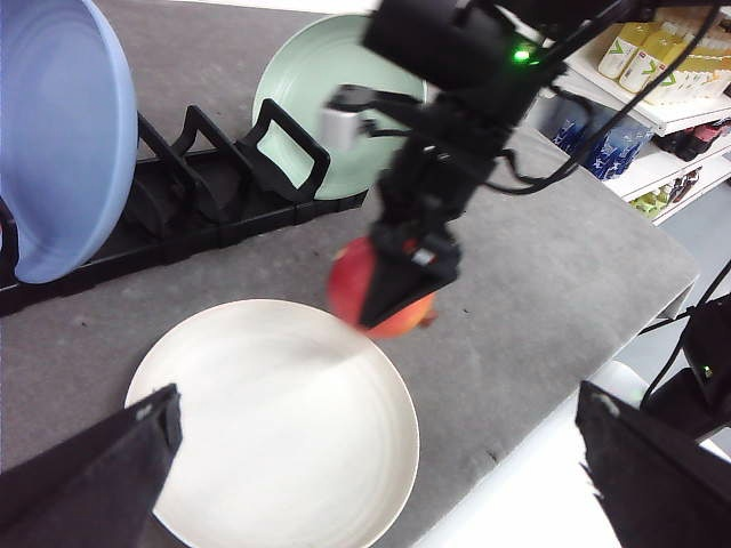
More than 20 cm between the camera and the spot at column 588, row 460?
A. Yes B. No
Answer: B. No
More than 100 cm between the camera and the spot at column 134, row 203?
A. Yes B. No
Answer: B. No
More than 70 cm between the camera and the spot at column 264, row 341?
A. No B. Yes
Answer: A. No
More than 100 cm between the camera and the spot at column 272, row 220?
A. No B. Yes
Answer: A. No
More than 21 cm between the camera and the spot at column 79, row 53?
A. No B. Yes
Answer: B. Yes
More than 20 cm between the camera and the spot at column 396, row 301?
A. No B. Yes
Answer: B. Yes
